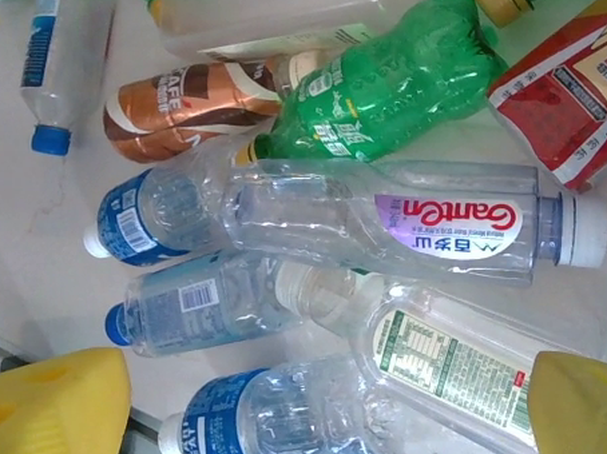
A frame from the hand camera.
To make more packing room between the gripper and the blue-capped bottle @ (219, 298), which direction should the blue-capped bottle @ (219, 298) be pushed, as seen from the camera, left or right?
left
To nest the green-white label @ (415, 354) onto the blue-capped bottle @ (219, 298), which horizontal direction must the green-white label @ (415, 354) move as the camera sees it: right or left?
left
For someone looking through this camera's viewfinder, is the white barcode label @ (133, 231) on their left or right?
left
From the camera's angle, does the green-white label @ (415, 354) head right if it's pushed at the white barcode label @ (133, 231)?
no
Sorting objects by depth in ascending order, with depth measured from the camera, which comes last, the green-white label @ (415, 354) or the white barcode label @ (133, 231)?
the white barcode label
